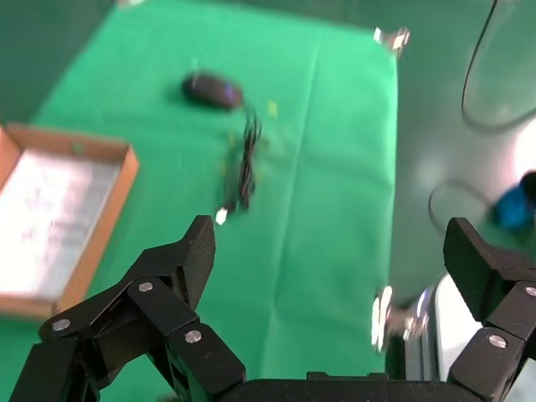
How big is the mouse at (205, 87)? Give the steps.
Physical span ≈ 10.1 cm
Endpoints: (182, 81), (243, 98)
Span in pixels = √((243 - 182)² + (98 - 81)²) = 63 px
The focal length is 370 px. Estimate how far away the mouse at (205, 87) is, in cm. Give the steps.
Depth = focal length × physical span / span in pixels = 370 × 10.1 / 63 = 59.3 cm
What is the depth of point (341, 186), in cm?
55.6
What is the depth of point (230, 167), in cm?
55.0
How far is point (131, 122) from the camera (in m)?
0.570
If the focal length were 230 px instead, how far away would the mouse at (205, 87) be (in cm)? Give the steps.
Depth = focal length × physical span / span in pixels = 230 × 10.1 / 63 = 36.9 cm
